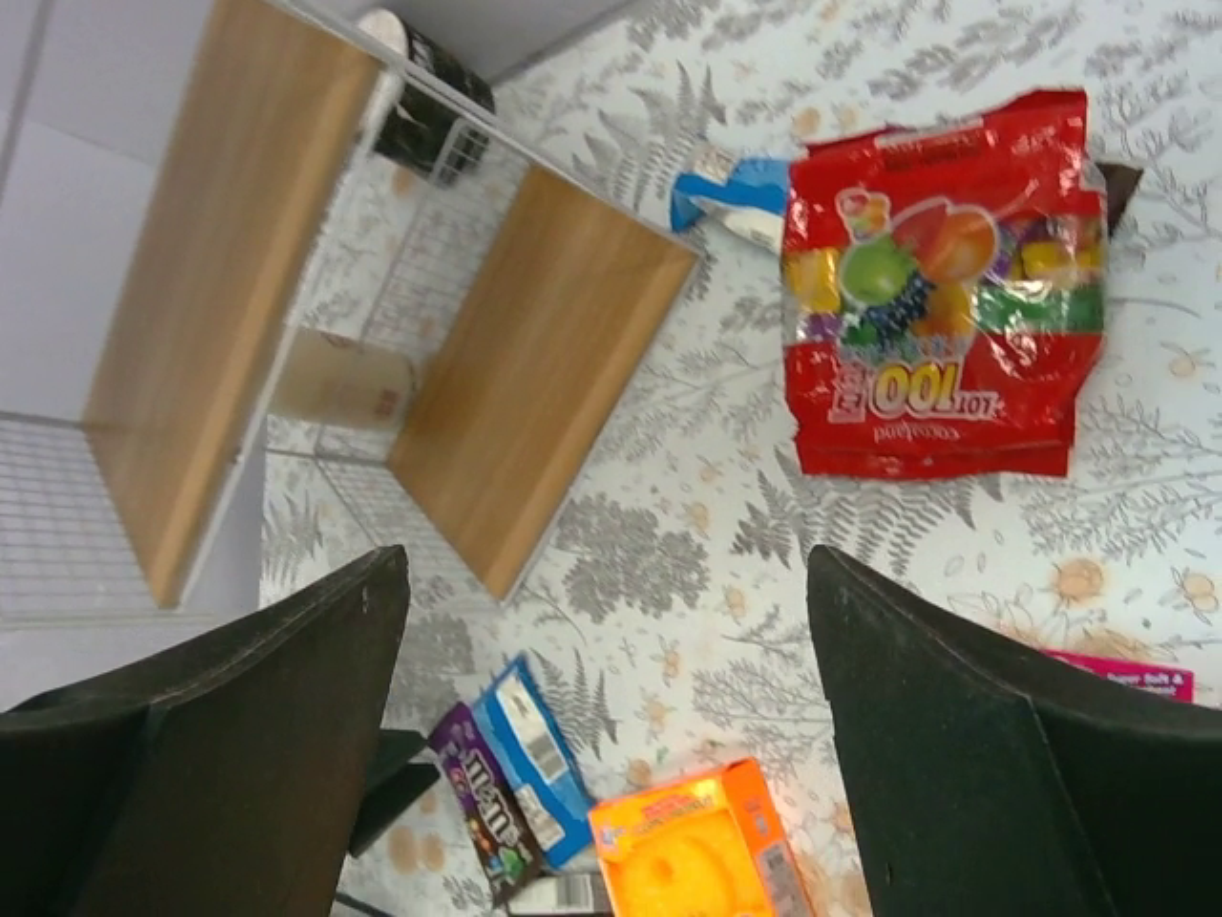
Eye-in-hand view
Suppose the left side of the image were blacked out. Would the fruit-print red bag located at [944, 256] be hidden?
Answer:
no
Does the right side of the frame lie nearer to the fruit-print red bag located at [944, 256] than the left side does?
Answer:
yes
